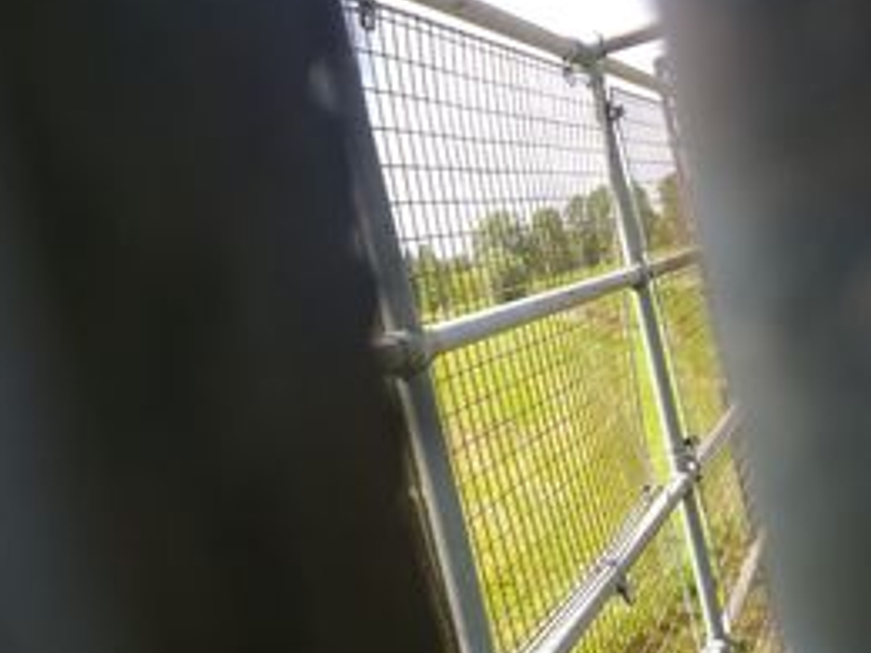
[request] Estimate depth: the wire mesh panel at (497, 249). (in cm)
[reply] 372.7cm
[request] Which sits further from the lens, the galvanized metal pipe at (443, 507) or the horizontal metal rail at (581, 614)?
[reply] the horizontal metal rail
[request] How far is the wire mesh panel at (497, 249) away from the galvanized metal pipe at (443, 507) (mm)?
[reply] 864mm
